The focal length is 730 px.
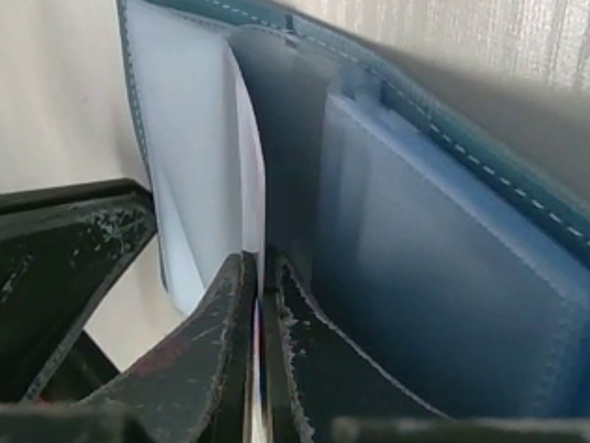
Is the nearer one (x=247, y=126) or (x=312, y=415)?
(x=312, y=415)

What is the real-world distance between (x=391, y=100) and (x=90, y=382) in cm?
26.8

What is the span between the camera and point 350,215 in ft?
0.409

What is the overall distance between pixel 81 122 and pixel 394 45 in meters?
0.152

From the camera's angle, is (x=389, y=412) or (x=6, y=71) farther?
(x=6, y=71)

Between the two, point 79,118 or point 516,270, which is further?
point 79,118

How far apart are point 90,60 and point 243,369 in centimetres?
15.3

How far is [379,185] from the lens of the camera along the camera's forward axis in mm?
115

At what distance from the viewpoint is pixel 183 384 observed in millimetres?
83

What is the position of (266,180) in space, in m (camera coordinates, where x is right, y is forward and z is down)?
(-0.006, 0.146, -0.008)

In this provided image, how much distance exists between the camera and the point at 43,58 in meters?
0.248

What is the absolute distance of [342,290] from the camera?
0.134 metres

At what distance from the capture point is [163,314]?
0.808 feet

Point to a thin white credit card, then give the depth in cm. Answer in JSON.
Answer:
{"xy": [245, 133], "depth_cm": 13.7}

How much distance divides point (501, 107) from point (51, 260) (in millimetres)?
134

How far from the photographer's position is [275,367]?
9.1 centimetres

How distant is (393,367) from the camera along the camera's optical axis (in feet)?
0.420

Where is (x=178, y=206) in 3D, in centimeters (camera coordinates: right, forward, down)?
(-2.8, 17.8, -0.4)
